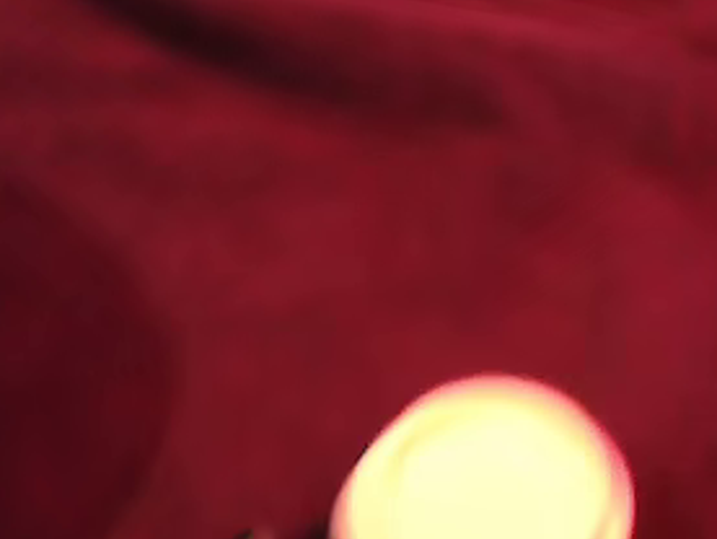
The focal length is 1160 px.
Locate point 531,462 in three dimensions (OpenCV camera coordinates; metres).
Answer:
(0.022, 0.025, 0.146)

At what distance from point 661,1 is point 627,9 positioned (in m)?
0.012

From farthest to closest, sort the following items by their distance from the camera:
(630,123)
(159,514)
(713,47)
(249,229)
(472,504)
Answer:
(713,47), (630,123), (249,229), (159,514), (472,504)

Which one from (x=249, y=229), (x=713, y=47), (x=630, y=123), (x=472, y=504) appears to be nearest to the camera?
(x=472, y=504)

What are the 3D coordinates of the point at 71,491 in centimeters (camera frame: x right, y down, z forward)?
(-4.2, 3.3, 17.8)

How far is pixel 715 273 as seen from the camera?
0.230 meters

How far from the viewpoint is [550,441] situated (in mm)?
148

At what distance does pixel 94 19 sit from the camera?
0.235 meters

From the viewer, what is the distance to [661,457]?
198 millimetres

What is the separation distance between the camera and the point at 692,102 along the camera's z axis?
253 mm

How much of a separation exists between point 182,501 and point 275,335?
0.034 meters

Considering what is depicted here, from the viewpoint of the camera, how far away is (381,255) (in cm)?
21.5

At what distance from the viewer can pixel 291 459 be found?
187 millimetres

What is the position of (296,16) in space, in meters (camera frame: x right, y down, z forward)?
(-0.012, -0.050, 0.238)

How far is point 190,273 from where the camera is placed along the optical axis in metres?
0.206

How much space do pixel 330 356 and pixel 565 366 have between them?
1.68 inches

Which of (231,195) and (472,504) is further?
(231,195)

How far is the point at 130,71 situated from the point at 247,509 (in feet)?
0.304

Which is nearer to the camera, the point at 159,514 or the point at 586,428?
the point at 586,428

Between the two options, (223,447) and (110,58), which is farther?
(110,58)

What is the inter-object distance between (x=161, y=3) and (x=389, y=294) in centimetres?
7.6

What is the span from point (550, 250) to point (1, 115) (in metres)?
0.102

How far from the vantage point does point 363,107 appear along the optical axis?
23.4cm
